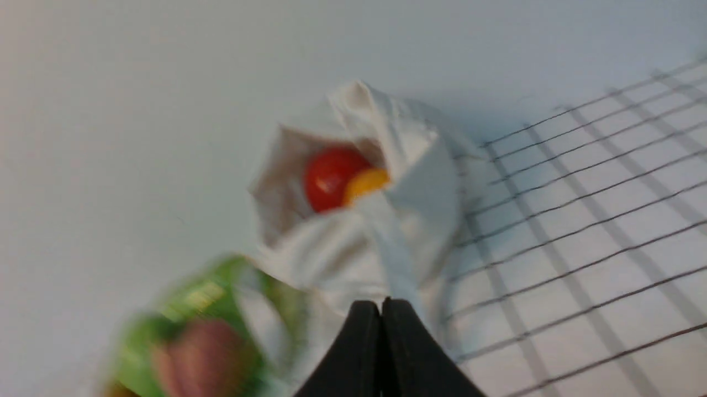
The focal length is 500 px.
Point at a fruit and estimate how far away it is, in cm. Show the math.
Pixel: (334, 166)
Opposite edges: (310, 204), (352, 149)
Span in pixels = sqrt((352 - 310)^2 + (204 - 149)^2) = 69 px
Physical span: about 7.6 cm
Depth = focal length * physical span / span in pixels = 500 * 7.6 / 69 = 55.1 cm
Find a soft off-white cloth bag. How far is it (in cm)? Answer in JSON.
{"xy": [362, 251], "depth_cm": 41.3}
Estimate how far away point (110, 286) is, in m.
0.669
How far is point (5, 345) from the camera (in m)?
0.690
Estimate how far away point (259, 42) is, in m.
0.498
